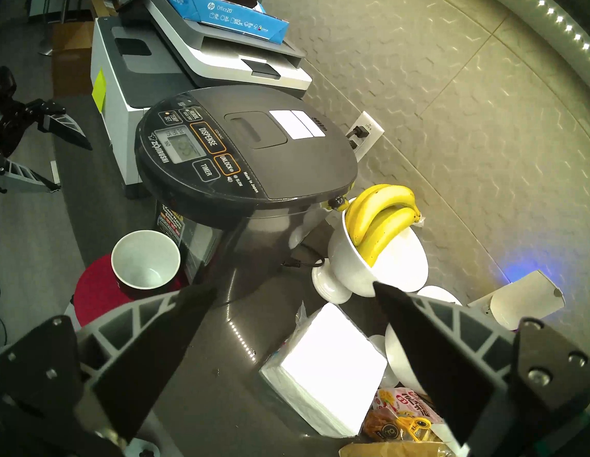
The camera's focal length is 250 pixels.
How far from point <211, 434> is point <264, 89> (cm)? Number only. 53.5
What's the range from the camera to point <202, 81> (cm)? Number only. 38.8
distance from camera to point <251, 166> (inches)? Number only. 9.4
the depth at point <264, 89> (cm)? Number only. 34.2
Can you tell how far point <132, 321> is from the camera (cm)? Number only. 7.0
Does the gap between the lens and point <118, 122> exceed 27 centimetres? yes
